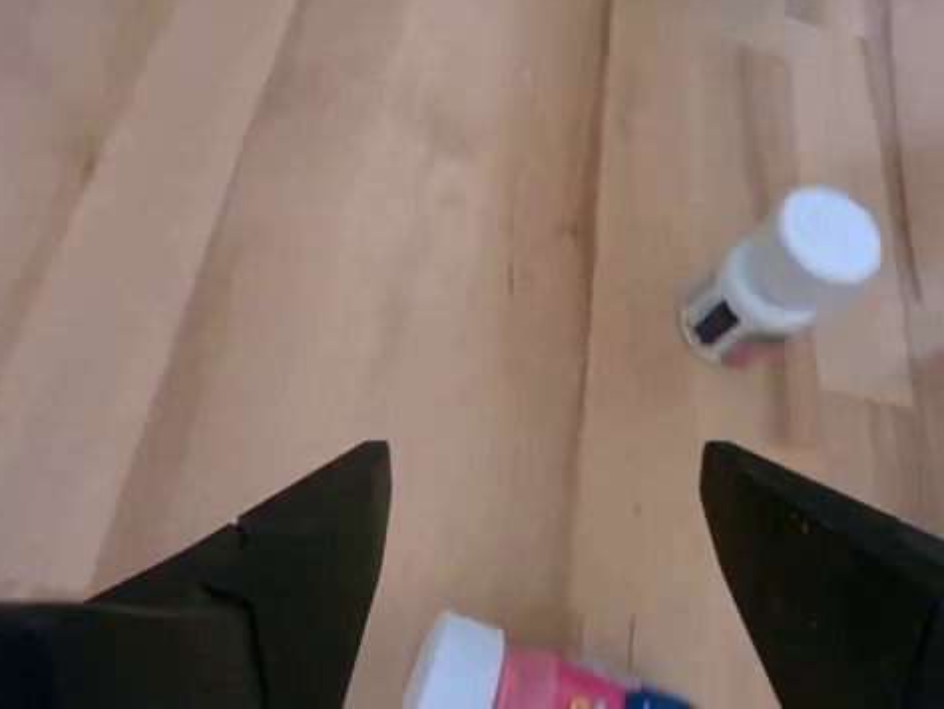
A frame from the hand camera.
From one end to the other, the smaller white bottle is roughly 7.1 centimeters.
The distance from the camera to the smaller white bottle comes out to 18.5 centimeters.
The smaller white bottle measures 3.3 centimeters across.
